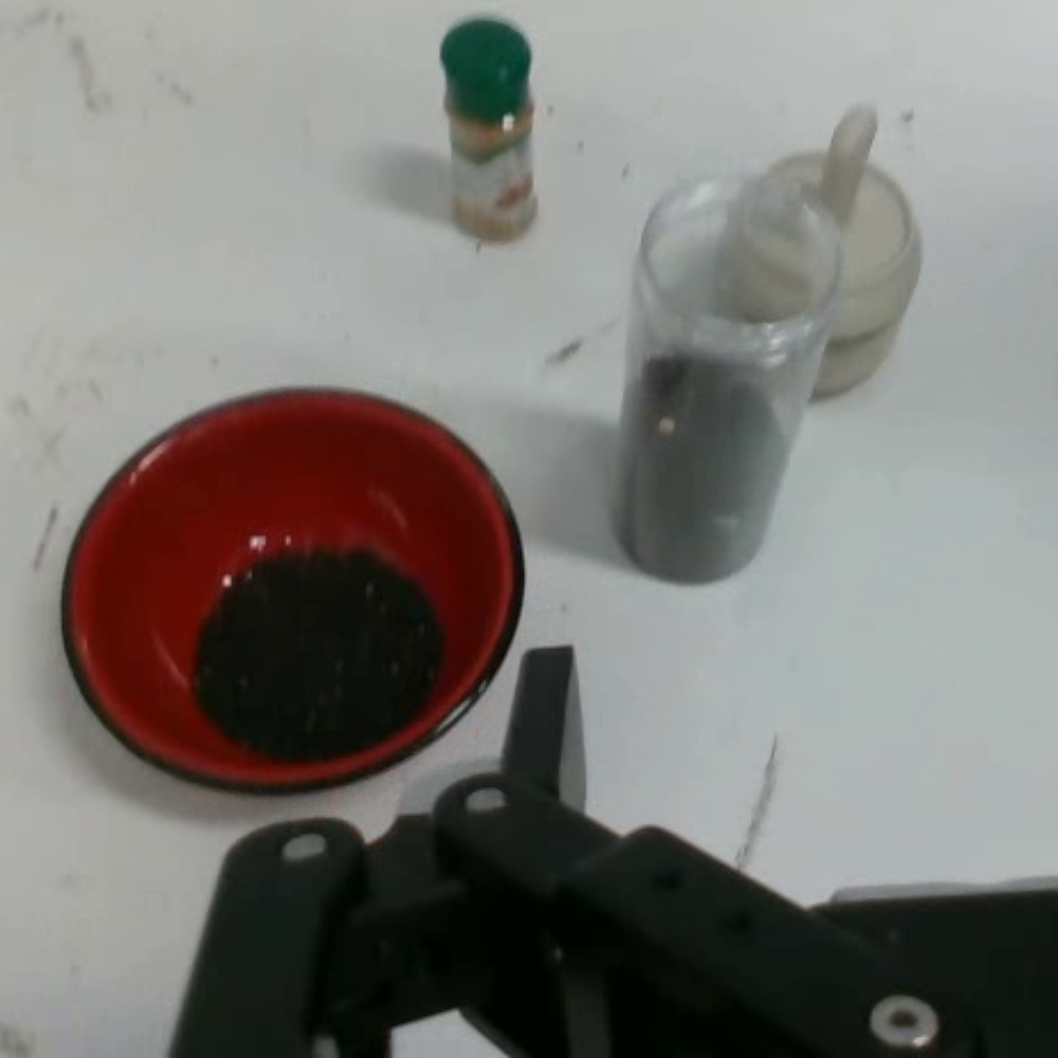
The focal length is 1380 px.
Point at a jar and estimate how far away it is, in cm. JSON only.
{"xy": [720, 376], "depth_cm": 42.3}
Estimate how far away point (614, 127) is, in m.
0.67
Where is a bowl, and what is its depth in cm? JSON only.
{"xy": [294, 585], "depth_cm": 53.4}
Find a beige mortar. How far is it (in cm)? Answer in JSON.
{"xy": [864, 275], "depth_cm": 53.7}
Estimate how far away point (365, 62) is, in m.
0.68
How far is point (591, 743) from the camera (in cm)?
52.4
